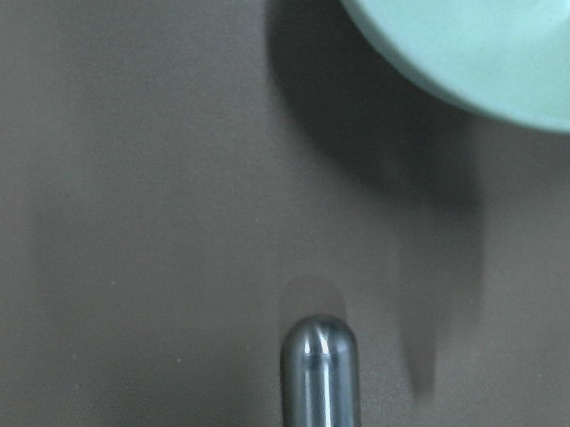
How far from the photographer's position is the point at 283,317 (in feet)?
0.538

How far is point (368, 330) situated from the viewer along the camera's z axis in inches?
6.54

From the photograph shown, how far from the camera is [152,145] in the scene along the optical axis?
0.156 meters

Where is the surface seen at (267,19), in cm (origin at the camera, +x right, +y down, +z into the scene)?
(-0.6, -6.5, 15.3)

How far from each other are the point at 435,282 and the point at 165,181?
102 mm

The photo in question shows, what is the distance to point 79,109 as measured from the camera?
0.503ft

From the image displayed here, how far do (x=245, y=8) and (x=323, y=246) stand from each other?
0.085 metres

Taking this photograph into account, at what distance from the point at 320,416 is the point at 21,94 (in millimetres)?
144

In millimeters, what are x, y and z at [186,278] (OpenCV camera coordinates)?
(-34, 23, 161)

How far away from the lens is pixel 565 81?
134mm

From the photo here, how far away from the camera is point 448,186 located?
0.162 metres

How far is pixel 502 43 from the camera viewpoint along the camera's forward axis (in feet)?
0.492

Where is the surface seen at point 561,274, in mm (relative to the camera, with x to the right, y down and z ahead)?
(102, 23, 167)

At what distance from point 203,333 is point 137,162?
0.209 ft

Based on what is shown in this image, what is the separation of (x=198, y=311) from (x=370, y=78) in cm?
10.1

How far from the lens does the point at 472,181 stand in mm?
162

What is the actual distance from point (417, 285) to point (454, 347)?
2.8cm

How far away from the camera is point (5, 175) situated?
155 millimetres
